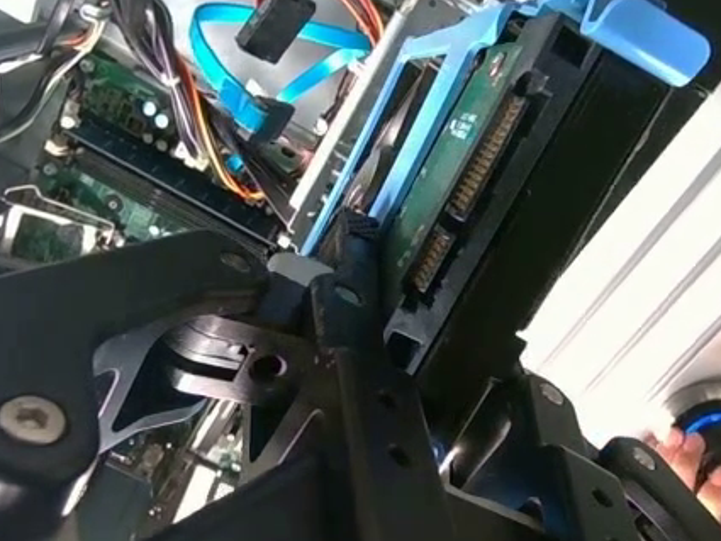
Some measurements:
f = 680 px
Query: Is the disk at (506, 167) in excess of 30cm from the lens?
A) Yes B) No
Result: B)
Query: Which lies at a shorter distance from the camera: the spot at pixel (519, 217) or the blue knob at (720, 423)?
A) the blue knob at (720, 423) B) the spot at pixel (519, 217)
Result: B)
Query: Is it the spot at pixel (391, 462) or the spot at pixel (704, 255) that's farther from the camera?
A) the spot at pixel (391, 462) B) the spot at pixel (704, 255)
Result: B)
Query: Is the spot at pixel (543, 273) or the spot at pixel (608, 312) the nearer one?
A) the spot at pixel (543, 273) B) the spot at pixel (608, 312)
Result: A)
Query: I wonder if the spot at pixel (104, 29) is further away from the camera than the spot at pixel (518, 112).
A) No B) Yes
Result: B)
